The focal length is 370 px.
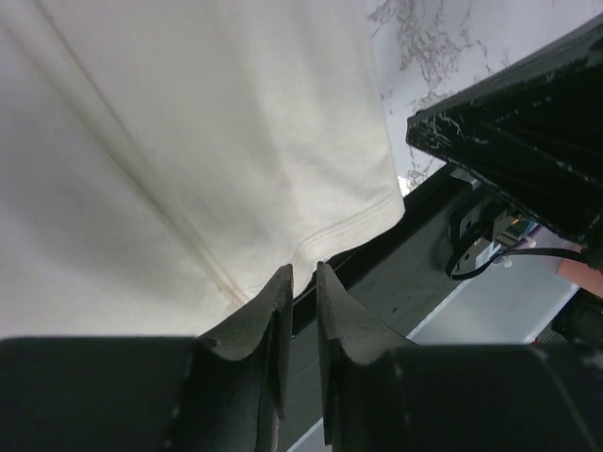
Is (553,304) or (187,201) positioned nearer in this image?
(187,201)

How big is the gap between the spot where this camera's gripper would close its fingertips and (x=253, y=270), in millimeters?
35

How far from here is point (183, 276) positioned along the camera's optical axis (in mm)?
154

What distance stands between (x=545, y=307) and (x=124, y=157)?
74.7cm

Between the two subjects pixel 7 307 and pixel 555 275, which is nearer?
pixel 7 307

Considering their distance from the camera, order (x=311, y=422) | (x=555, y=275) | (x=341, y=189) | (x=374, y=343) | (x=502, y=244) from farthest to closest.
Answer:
(x=555, y=275) > (x=502, y=244) > (x=311, y=422) > (x=341, y=189) > (x=374, y=343)

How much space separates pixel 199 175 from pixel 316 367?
177 mm

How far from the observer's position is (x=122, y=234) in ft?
0.437

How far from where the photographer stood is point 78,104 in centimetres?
11.0

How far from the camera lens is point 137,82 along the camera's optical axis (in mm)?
116

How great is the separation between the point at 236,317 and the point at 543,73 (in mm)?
114

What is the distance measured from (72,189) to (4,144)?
0.021 metres

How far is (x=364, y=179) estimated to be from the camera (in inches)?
7.39

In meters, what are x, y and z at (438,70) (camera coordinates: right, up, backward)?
(0.072, 0.086, -0.200)

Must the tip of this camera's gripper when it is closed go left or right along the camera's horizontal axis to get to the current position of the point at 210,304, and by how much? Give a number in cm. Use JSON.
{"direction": "left", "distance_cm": 4.2}

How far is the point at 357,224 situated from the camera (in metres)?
0.196

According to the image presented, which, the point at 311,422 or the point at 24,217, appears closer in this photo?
the point at 24,217

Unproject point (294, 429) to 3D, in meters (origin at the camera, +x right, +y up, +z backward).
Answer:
(-0.009, -0.156, -0.284)

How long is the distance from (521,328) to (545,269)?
13.6 centimetres

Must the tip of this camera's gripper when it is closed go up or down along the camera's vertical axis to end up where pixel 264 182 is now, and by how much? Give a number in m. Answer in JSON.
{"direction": "up", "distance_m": 0.038}

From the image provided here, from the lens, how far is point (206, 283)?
16.3cm

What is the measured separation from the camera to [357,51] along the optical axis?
16.1cm

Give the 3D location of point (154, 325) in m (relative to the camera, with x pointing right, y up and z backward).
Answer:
(-0.063, -0.041, -0.153)

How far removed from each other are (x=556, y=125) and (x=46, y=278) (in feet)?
0.582

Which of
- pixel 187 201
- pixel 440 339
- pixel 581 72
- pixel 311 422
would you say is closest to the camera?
pixel 581 72

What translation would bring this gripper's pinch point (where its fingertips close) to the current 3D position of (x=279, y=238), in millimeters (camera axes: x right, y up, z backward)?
(-11, 13, -29)

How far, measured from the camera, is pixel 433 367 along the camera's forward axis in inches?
1.27
